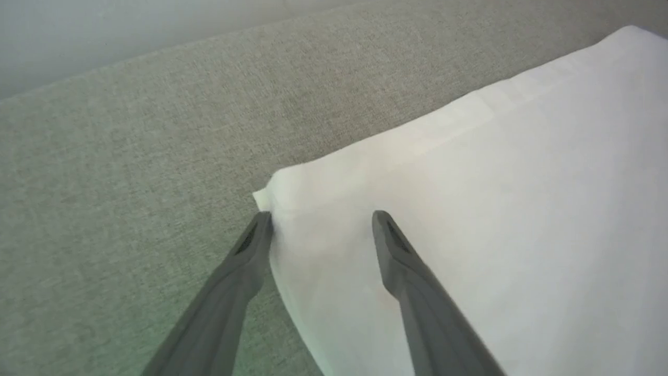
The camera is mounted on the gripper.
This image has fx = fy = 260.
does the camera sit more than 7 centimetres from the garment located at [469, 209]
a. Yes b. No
a.
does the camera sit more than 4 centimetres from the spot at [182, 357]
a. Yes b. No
a.
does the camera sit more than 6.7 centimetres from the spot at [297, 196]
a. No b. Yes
b.
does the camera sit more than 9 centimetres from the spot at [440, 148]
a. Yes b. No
a.
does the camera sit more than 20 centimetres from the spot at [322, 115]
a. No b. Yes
a.
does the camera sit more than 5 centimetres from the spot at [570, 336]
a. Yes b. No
a.
